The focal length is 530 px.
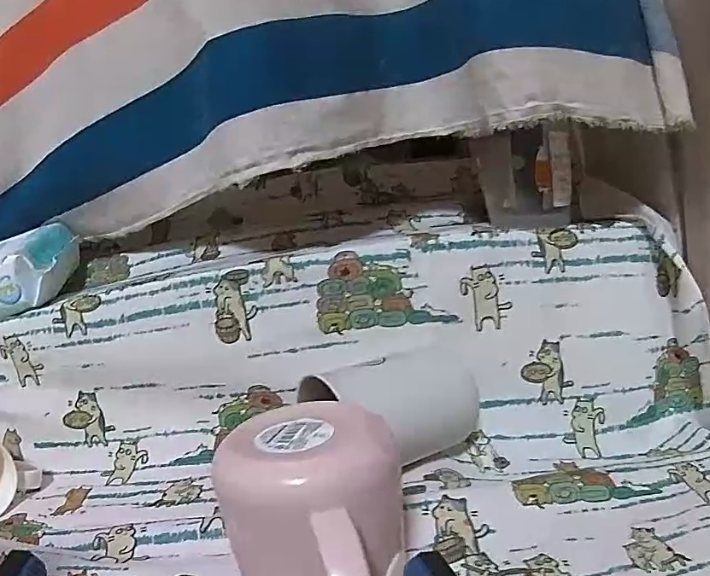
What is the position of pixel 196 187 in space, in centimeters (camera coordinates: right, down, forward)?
(-12.8, -8.8, 42.4)

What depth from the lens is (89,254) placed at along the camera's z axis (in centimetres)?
50.9

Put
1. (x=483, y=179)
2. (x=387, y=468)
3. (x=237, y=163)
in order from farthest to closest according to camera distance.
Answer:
(x=483, y=179)
(x=237, y=163)
(x=387, y=468)

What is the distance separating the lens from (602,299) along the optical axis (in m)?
0.414

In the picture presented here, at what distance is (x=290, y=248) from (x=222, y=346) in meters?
0.110

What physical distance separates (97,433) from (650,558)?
0.434m

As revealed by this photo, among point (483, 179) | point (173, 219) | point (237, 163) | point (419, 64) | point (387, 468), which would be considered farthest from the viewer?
point (173, 219)

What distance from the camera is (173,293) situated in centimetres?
39.5

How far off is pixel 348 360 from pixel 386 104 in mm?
210

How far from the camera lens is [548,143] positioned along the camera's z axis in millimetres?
390

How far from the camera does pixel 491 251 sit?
0.411 metres

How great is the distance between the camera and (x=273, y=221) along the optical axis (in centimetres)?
53.4

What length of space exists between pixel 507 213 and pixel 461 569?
0.926 feet

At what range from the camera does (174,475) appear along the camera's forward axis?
379 mm

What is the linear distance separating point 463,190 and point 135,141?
330 millimetres

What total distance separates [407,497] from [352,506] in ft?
0.420

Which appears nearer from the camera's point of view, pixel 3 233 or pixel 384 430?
pixel 384 430

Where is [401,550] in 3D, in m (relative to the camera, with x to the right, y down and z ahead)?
(0.026, 0.116, 0.217)

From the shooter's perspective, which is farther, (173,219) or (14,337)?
(173,219)

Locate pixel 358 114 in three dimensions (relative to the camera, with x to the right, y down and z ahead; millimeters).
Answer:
(8, -134, 391)

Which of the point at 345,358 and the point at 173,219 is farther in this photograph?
the point at 173,219

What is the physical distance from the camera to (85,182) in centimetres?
43.4

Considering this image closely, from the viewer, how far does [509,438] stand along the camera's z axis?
1.319 ft
